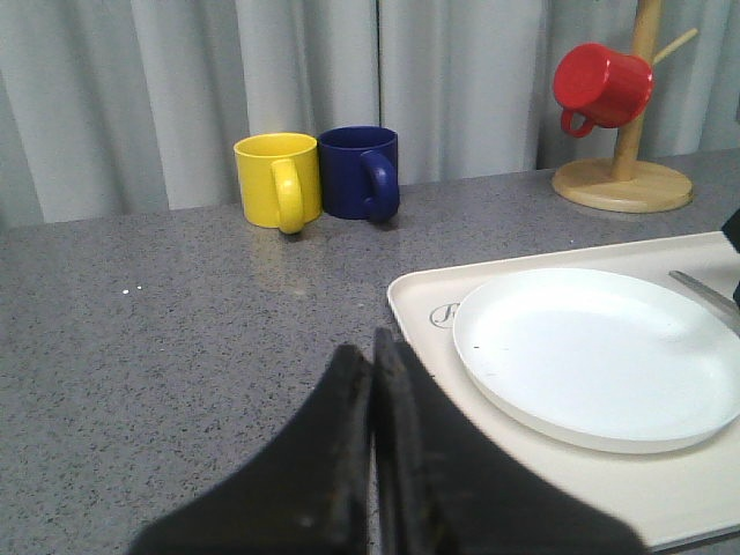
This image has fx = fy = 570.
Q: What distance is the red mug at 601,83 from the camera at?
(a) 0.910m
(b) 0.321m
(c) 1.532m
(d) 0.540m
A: d
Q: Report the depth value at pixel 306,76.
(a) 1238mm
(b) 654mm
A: b
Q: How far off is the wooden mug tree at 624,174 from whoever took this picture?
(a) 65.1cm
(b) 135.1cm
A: a
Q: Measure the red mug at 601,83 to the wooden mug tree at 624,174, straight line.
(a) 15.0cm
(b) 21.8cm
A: a
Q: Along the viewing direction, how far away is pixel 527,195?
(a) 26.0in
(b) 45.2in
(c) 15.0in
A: a
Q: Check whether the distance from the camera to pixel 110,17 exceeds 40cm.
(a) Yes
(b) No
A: a
